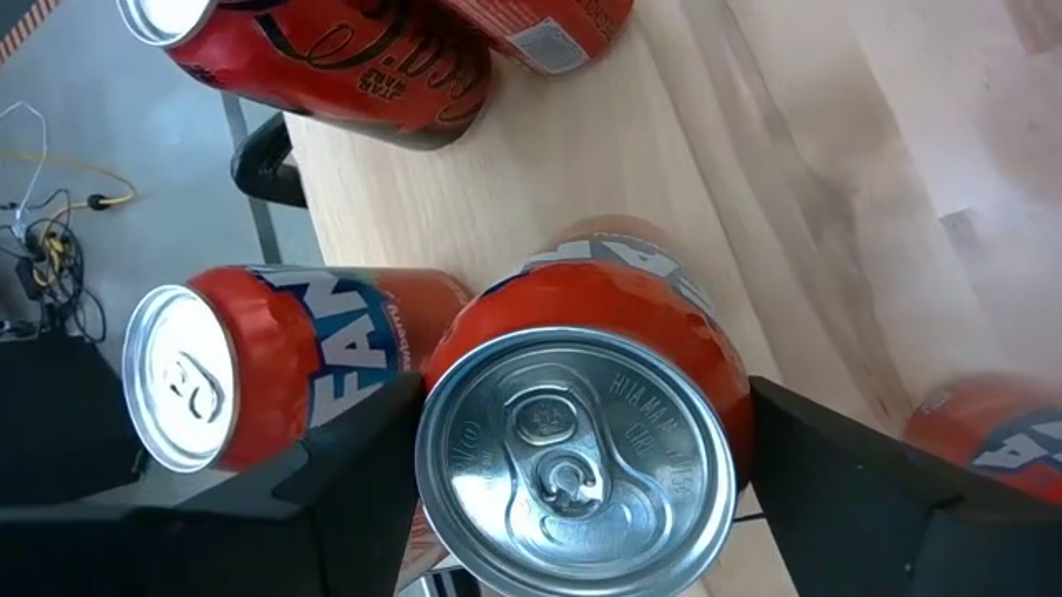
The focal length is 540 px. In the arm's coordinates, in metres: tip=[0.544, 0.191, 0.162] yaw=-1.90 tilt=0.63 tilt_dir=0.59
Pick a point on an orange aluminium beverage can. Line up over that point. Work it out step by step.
Orange aluminium beverage can: at (986, 422)
Spot straight below the gripper: (585, 397)
Error right in the picture ≈ 0.080 m
Error up in the picture ≈ -0.016 m
Picture right, in the arm's axes = (cos(yaw), sin(yaw)) = (cos(-1.90), sin(-1.90)) = (-0.323, -0.946)
Picture up, in the arm's axes = (-sin(yaw), cos(yaw)) = (0.946, -0.323)
Move = error right * picture right + error up * picture up = 0.080 * (-0.323, -0.946) + (-0.016) * (0.946, -0.323) = (-0.041, -0.071) m
Target = tip + move = (0.544, 0.191) + (-0.041, -0.071) = (0.503, 0.120) m
Distance to move = sqrt((-0.041)^2 + (-0.071)^2) = 0.082 m
Lined up to begin with (within 0.02 m)? 0.082 >= 0.02, so no
